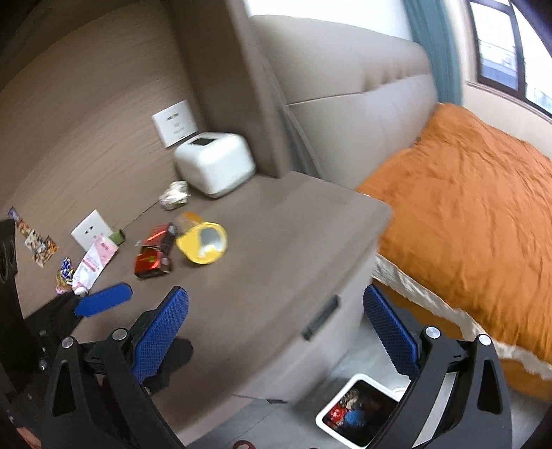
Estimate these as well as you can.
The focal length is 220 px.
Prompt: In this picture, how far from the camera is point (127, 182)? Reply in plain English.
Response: From the lens, point (127, 182) is about 39.2 centimetres away.

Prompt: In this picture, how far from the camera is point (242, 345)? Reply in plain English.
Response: From the lens, point (242, 345) is about 18.8 centimetres away.

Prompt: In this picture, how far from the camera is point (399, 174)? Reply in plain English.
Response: From the lens, point (399, 174) is about 67.0 centimetres away.

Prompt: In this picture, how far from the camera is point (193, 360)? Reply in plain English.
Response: From the lens, point (193, 360) is about 18.2 centimetres away.

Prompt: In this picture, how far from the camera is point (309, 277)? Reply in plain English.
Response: From the lens, point (309, 277) is about 22.9 centimetres away.

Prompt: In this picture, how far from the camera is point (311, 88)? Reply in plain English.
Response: From the lens, point (311, 88) is about 45.2 centimetres away.

